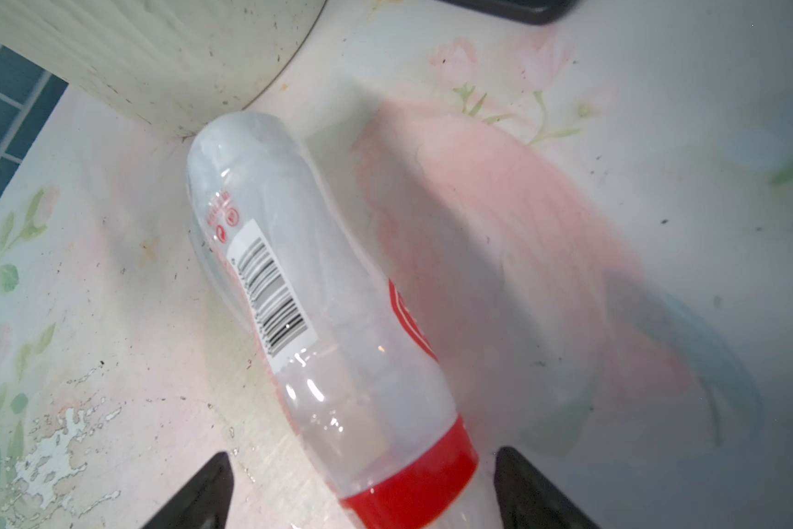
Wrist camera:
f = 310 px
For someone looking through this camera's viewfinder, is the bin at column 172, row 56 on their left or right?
Left
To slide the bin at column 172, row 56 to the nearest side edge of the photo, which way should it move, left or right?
Left
